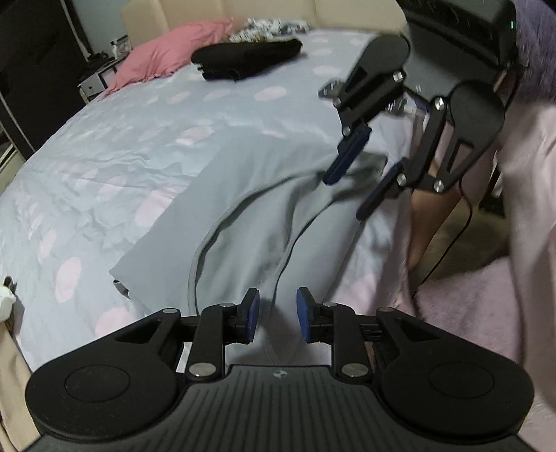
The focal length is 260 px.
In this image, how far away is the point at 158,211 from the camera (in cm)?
31.3

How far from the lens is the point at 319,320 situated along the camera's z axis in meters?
0.10

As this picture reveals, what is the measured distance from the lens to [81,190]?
1.380 feet

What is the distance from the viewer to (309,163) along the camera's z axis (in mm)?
254

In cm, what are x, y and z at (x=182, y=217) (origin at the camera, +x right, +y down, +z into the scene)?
(-9.2, -1.5, 23.2)

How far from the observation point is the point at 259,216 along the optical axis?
0.22 metres

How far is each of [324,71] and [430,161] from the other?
481mm

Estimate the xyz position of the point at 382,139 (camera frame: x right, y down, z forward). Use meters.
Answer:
(0.143, -0.130, 0.327)

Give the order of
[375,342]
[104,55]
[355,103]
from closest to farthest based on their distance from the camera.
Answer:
1. [375,342]
2. [355,103]
3. [104,55]

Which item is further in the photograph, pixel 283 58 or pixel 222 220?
pixel 283 58

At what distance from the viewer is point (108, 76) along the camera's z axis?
4.255 ft

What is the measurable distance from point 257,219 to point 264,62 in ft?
1.76

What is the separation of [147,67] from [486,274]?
1353mm

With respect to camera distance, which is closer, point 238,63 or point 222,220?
point 222,220

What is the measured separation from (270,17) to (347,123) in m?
1.14

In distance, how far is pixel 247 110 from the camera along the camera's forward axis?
444 mm

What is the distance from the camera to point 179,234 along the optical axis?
21.7 cm

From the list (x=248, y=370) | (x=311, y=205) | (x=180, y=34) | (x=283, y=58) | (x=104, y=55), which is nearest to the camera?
(x=248, y=370)

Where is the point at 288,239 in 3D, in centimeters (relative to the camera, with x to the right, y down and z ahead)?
(0.6, 0.5, 20.8)

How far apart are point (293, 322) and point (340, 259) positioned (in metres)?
0.07

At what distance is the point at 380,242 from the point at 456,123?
0.459 ft

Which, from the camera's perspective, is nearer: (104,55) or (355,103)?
(355,103)

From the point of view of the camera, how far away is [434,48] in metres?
0.12
